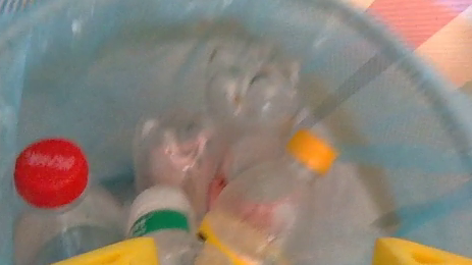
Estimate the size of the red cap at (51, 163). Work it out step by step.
Actual size ≈ 3.2 cm
Endpoints: (51, 139), (51, 208)
Size in the image = 208 - 139 = 69 px
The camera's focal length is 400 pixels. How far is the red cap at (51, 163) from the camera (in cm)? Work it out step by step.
Depth = focal length × actual size / size in the image = 400 × 3.2 / 69 = 18.6 cm
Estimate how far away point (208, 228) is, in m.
0.237
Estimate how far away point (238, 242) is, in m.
0.230
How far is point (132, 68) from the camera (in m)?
0.238
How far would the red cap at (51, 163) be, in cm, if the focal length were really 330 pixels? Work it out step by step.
Depth = focal length × actual size / size in the image = 330 × 3.2 / 69 = 15.3 cm
